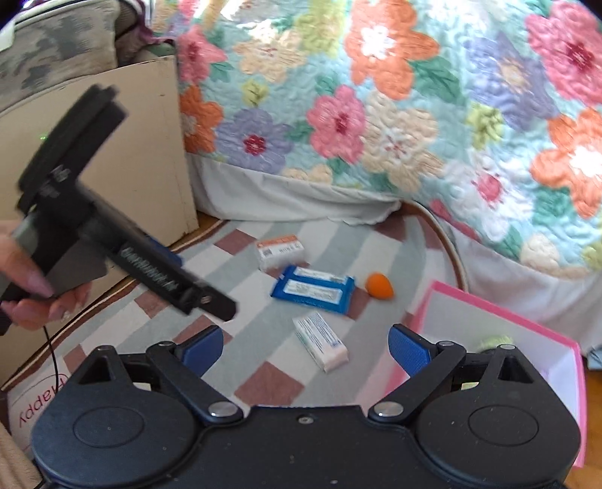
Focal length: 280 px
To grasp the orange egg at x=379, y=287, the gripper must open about 40 mm.
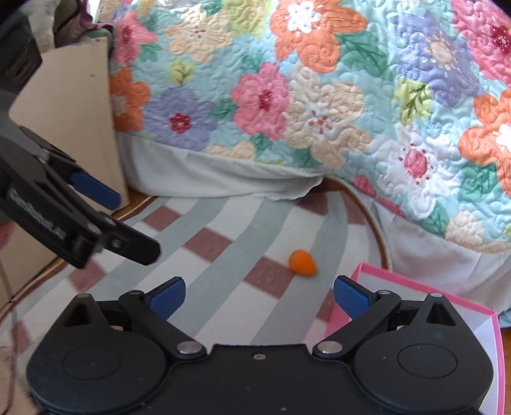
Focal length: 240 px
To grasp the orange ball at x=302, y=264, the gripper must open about 44 mm.
